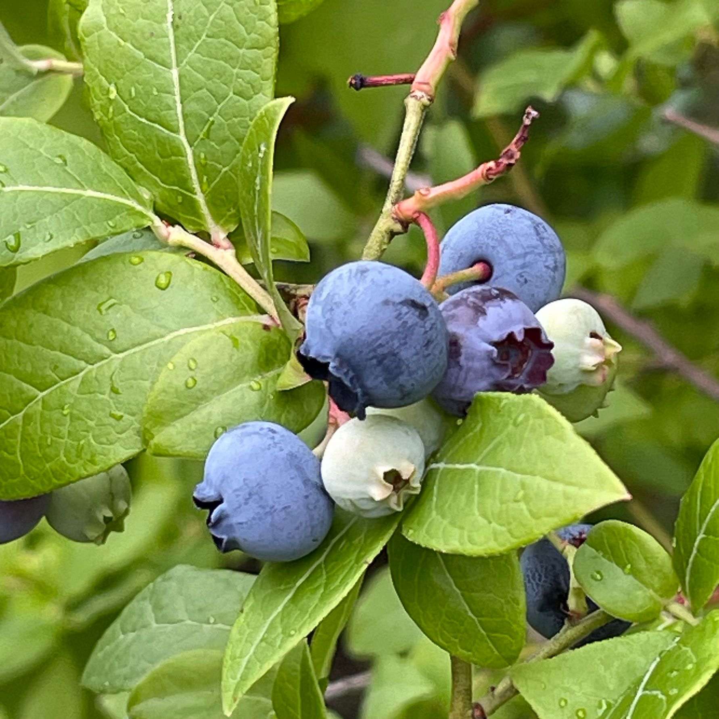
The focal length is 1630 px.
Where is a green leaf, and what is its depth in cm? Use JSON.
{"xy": [262, 198], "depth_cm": 16.1}
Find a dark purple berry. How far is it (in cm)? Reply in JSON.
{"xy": [490, 346], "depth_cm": 15.4}
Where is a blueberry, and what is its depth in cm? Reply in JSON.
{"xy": [374, 337], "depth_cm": 15.1}
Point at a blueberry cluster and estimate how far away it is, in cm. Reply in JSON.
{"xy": [407, 379], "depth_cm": 15.1}
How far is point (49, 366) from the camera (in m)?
0.172
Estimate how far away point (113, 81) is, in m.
0.181
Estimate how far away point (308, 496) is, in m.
0.160
